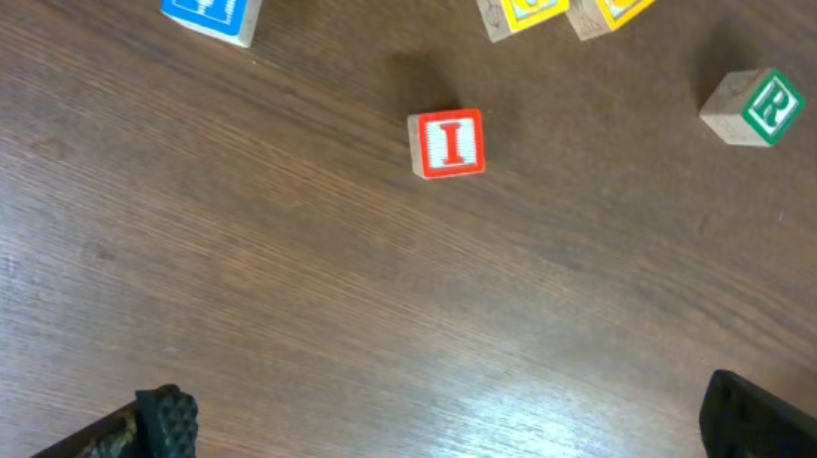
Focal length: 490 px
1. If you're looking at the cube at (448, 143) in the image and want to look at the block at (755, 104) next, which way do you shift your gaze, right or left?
right
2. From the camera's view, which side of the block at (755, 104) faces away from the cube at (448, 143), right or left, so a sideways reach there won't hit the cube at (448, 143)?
right
